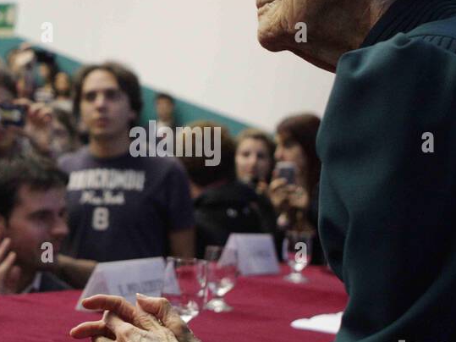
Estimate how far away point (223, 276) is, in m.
1.999
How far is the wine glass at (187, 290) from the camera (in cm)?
165.8
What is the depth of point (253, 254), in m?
2.996
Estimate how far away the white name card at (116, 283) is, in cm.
178.7
